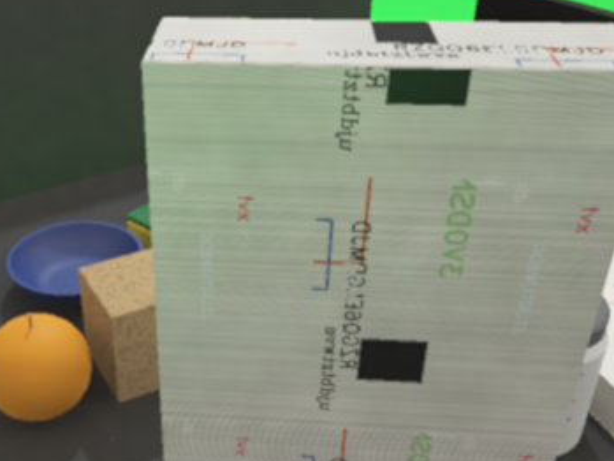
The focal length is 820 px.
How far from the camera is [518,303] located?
0.36 meters

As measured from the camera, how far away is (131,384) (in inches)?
21.31

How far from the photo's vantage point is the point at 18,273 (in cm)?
63.5

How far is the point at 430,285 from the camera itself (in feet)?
1.17

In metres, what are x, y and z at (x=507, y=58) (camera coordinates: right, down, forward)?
(0.074, -0.064, 0.316)

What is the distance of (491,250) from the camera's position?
1.144ft

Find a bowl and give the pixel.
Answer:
[62,257]

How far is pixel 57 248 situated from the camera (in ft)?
2.23

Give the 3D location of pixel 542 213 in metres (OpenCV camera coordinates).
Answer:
(0.093, -0.007, 0.340)

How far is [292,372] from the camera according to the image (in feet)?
1.25

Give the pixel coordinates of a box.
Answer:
(380, 275)

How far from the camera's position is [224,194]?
1.094ft

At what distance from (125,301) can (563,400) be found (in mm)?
269
